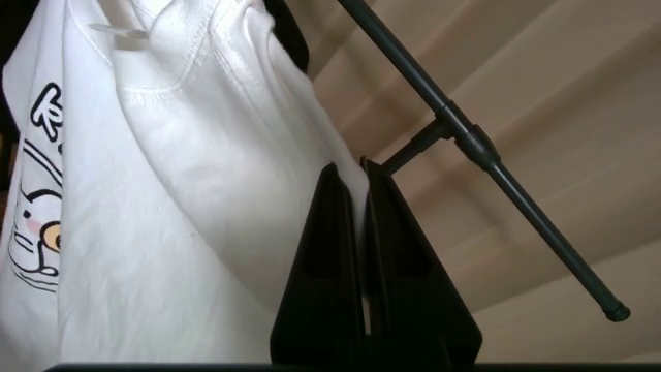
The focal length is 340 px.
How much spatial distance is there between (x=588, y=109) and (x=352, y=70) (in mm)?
398

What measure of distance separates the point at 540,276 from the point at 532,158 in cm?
22.9

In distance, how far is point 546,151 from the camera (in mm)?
527

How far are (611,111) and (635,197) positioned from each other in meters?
0.135

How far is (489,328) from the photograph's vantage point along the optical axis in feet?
2.373

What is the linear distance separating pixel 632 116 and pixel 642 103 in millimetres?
18

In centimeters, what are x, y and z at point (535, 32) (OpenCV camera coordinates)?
(29.7, -22.5, 47.3)

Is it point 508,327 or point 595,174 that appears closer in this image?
point 595,174

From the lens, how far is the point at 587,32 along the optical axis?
44.3 cm

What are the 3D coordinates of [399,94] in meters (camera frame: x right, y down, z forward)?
(0.132, -0.176, 0.626)

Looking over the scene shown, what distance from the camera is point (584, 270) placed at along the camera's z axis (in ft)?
1.204

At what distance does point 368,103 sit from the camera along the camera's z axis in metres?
0.674

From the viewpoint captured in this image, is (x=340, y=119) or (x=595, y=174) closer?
(x=595, y=174)

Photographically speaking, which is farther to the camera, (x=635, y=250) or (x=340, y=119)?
(x=340, y=119)

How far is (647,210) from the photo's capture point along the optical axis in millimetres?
480

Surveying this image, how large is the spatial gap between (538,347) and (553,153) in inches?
16.11

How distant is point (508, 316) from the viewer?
2.240ft

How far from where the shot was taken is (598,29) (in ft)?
1.428

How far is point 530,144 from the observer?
0.536 m

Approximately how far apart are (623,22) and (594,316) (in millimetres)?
474

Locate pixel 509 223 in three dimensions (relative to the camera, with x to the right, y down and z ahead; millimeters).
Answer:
(332, 66, 608)
